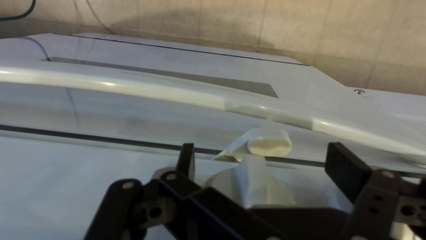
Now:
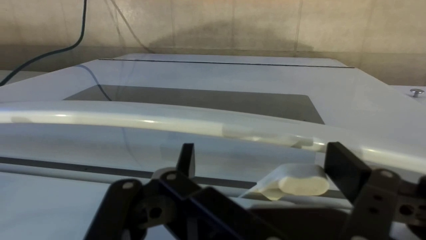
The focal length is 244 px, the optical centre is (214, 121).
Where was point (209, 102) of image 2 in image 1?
hidden
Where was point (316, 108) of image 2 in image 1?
[277, 95]
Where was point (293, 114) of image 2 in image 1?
hidden
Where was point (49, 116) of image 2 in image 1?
[4, 73]
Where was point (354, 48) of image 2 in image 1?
[310, 49]
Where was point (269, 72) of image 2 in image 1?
[234, 62]
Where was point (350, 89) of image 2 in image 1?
[307, 82]
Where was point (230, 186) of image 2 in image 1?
[200, 153]
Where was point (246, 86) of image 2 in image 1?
[212, 71]
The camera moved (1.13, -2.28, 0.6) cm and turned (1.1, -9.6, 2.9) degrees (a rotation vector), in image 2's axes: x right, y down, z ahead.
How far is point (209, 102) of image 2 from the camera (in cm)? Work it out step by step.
In image 1: hidden, so can't triangulate
Depth by eye ≈ 39.6 cm
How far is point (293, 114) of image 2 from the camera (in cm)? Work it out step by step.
In image 1: hidden, so can't triangulate
Depth by eye ≈ 35.1 cm
